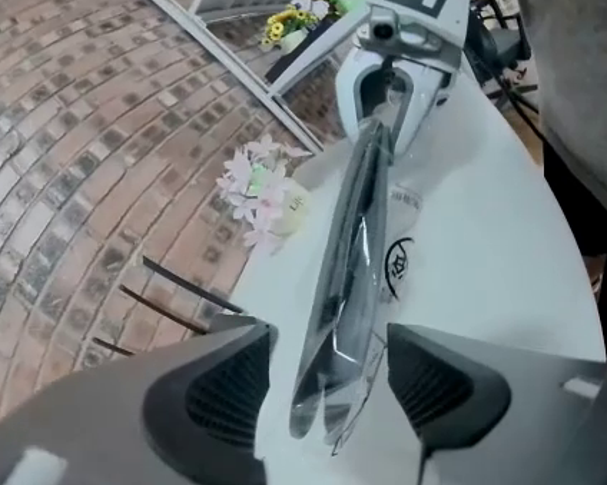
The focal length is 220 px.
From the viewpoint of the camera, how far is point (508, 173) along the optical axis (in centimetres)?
17.4

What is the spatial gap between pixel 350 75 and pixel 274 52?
3.229ft

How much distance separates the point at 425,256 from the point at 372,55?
0.708ft

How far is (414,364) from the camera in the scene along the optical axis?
71mm

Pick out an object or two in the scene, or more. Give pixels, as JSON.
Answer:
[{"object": "clear plastic bag", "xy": [354, 271]}]

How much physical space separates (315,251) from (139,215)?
39.3 centimetres

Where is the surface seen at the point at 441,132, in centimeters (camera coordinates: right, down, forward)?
(23.1, -18.3, 29.0)

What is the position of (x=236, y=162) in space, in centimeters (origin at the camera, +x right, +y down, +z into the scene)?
(-13.3, -15.5, 39.9)

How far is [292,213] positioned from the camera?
0.455 meters

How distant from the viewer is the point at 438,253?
0.204 meters

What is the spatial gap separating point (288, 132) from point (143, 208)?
571mm

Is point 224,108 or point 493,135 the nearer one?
point 493,135

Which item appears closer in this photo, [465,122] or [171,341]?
[465,122]

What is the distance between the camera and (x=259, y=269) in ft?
1.616

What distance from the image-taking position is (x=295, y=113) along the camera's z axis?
0.823m

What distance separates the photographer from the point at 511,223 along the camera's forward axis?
0.154m

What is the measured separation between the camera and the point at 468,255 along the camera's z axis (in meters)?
0.177

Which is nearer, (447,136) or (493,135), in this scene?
(493,135)
